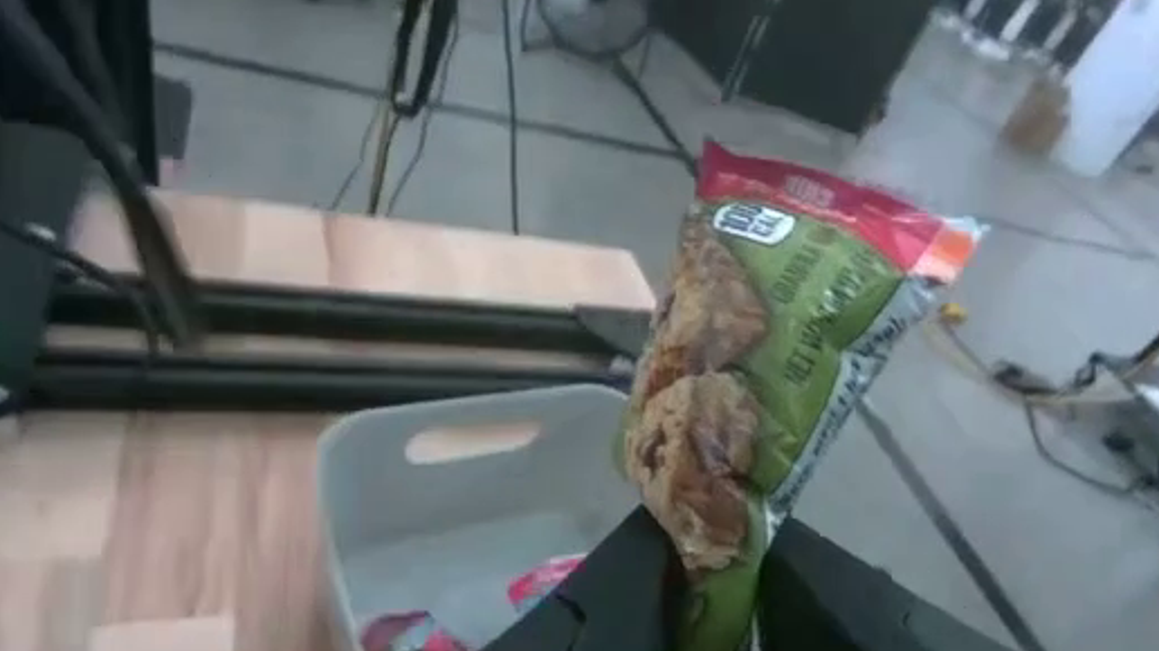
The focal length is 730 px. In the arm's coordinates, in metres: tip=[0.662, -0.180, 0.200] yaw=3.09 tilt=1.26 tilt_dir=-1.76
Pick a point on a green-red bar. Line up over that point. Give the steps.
Green-red bar: at (764, 367)
Going straight down, the gripper lands at: (710, 529)
Gap right in the image ≈ -0.008 m, after correcting for the viewing angle (in raw pixels, the point is right of the landing spot)
Gap up in the image ≈ 0.000 m
Image right, in the arm's axes = (cos(yaw), sin(yaw)) = (cos(3.09), sin(3.09)) = (-0.999, 0.052)
Image up, in the arm's axes = (-sin(yaw), cos(yaw)) = (-0.052, -0.999)
Move = gap right · image right + gap up · image up = -0.008 · (-0.999, 0.052) + 0.000 · (-0.052, -0.999) = (0.008, 0.000) m
New position = tip + move = (0.662, -0.180) + (0.008, 0.000) = (0.670, -0.180) m
Distance to move = √(0.008² + 0.000²) = 0.008 m
Lined up before the move (within 0.02 m)? 0.008 < 0.02, so yes
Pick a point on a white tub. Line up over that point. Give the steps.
White tub: at (450, 483)
Going straight down, the gripper lands at: (710, 529)
Gap right in the image ≈ -0.030 m
Gap up in the image ≈ 0.149 m
Image right, in the arm's axes = (cos(yaw), sin(yaw)) = (cos(3.09), sin(3.09)) = (-0.999, 0.052)
Image up, in the arm's axes = (-sin(yaw), cos(yaw)) = (-0.052, -0.999)
Move = gap right · image right + gap up · image up = -0.030 · (-0.999, 0.052) + 0.149 · (-0.052, -0.999) = (0.022, -0.150) m
New position = tip + move = (0.662, -0.180) + (0.022, -0.150) = (0.684, -0.330) m
Distance to move = √(0.022² + (-0.150)²) = 0.152 m
Lined up before the move (within 0.02 m)? 0.152 ≥ 0.02, so no
